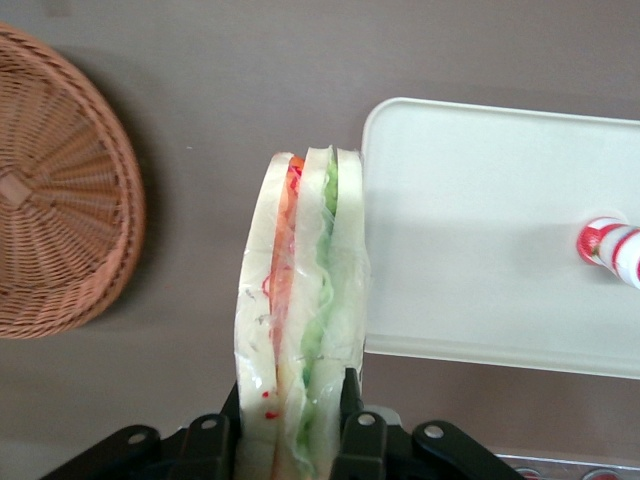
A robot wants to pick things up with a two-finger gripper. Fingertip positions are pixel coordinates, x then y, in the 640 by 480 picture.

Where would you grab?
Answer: [[444, 87], [450, 122]]

